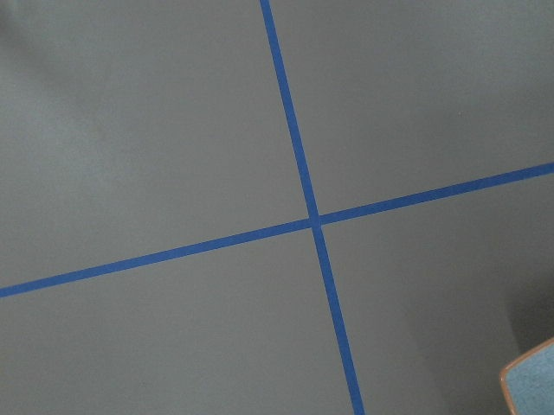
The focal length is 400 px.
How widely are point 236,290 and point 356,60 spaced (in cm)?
27.2

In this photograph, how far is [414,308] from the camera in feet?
1.273

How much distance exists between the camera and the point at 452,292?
0.386 metres

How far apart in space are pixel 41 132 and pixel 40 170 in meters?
0.045

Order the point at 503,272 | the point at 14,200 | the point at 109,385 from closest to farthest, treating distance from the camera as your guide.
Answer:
the point at 503,272
the point at 109,385
the point at 14,200

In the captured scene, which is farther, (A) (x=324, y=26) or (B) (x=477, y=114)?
(A) (x=324, y=26)

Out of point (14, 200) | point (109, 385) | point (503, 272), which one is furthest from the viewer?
point (14, 200)

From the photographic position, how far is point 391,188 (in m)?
0.406

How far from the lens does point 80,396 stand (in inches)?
16.33

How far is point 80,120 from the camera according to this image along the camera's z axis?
1.491ft

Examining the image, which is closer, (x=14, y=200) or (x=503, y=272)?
(x=503, y=272)

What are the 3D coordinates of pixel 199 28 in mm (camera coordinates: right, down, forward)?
(-87, -203, 452)

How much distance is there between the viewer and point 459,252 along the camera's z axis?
39.0cm

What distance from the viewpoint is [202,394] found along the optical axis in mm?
400

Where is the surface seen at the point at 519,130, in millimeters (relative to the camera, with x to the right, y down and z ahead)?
(241, -78, 398)

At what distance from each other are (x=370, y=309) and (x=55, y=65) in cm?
44.7

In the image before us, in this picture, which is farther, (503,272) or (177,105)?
(177,105)

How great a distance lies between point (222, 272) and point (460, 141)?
276mm

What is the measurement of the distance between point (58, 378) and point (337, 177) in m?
0.359

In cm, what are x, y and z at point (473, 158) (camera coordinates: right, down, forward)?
(19.6, -5.0, 40.0)

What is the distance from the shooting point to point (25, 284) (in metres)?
0.438

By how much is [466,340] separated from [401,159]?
18.4cm

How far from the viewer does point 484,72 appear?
1.344 ft
